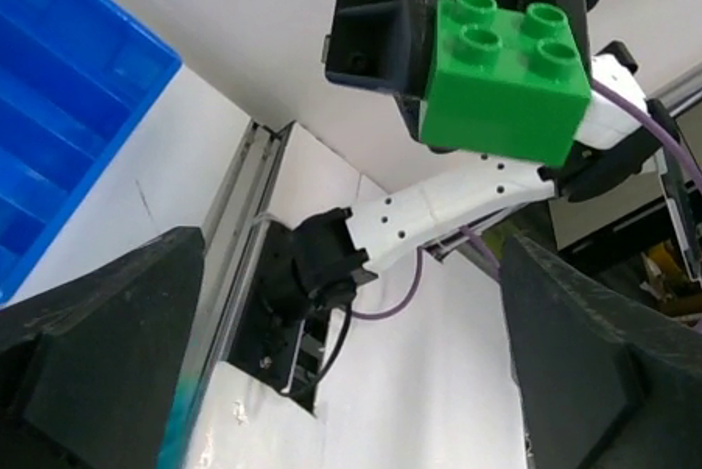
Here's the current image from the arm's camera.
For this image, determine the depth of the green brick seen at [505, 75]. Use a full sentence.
In camera coordinates, the green brick seen at [505, 75] has a depth of 12.2 centimetres.
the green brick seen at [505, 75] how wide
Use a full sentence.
Measured across, the green brick seen at [505, 75] comes to 3.3 centimetres.
